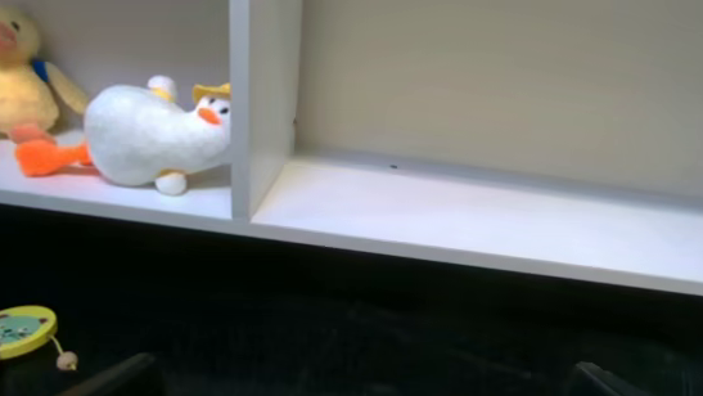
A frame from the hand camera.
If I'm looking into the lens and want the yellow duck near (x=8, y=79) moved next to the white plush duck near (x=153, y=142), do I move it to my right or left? left
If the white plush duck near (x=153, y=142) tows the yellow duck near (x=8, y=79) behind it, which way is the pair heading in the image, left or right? right
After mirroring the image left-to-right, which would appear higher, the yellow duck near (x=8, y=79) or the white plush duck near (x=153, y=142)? the yellow duck
